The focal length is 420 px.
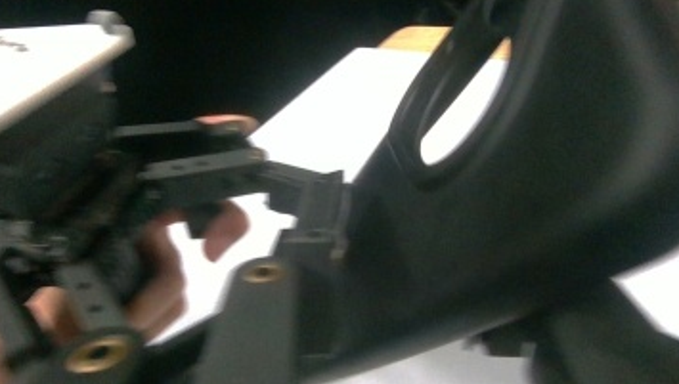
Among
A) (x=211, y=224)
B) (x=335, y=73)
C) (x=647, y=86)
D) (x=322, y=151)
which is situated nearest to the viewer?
(x=647, y=86)

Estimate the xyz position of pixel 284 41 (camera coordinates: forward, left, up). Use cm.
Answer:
(121.6, 16.1, 44.3)

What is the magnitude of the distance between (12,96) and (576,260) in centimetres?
14.3

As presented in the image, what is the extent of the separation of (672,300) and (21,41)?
0.311 m

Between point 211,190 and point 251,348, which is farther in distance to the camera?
point 211,190

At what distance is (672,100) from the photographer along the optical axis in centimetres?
4.8

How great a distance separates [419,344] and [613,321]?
34mm

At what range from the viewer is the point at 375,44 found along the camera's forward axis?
59.13 inches

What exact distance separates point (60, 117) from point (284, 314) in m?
0.120

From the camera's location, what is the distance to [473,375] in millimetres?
236

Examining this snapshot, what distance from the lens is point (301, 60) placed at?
4.192 feet

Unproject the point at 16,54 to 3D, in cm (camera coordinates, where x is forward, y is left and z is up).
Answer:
(12.8, 9.8, 4.2)

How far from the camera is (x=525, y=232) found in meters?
0.063

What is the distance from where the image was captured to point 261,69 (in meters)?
1.180

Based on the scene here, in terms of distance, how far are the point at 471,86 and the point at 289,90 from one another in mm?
903

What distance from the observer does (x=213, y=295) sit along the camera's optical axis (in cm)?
37.6

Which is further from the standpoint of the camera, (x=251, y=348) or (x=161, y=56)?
(x=161, y=56)

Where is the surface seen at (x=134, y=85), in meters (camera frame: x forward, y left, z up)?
(0.936, 0.455, 0.239)

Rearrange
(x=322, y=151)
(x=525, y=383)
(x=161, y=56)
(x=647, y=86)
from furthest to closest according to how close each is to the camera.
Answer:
(x=161, y=56) → (x=322, y=151) → (x=525, y=383) → (x=647, y=86)

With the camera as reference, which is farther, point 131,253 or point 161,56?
point 161,56

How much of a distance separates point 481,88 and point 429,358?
0.950 feet

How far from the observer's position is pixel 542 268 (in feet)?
0.200

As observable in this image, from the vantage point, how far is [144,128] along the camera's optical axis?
7.17 inches
